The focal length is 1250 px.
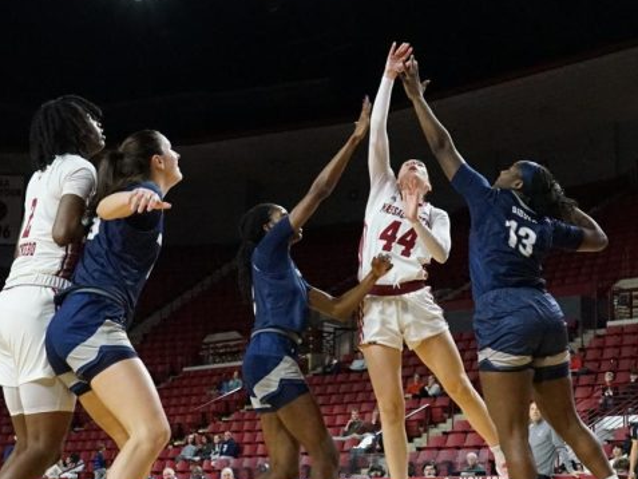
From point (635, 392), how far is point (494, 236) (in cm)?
1244

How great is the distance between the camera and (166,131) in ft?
107

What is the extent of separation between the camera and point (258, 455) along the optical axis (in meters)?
20.1

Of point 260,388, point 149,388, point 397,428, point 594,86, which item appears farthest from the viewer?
point 594,86

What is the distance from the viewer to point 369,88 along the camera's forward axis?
2954cm

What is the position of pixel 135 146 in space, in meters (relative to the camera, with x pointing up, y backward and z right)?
(0.39, -5.34, -0.78)

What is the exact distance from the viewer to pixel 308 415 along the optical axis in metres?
6.15

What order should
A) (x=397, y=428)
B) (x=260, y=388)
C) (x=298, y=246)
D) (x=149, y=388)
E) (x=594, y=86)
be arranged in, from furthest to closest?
(x=298, y=246), (x=594, y=86), (x=397, y=428), (x=260, y=388), (x=149, y=388)

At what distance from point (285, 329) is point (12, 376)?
1.47 meters

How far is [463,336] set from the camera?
2421cm

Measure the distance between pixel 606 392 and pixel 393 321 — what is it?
11230 mm

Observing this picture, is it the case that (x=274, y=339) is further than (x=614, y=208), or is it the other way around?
(x=614, y=208)

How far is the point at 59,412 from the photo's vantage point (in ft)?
18.2

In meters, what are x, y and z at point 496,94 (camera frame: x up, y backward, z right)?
(3.24, -27.66, 3.97)

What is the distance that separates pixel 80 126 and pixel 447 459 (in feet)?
39.9

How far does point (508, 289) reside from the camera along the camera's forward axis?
653 centimetres

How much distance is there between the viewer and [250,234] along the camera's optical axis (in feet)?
22.0

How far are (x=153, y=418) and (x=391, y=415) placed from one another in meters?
2.92

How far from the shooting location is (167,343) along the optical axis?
31.0 meters

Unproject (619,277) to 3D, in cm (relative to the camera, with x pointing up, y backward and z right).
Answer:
(-77, -2505, 611)

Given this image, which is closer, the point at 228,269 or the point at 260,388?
the point at 260,388

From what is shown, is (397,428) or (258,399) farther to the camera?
(397,428)

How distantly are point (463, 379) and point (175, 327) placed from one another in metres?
25.0
